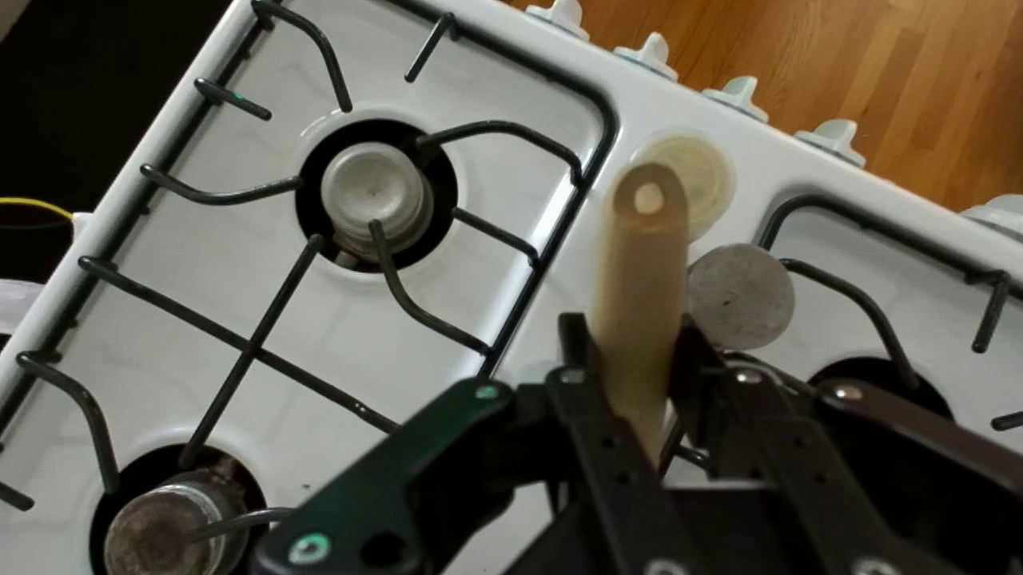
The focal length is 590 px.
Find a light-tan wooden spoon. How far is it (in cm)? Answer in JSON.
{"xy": [642, 264], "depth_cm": 14.1}
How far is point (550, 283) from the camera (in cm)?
33.4
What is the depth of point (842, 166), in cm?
34.6
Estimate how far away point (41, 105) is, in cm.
135.5
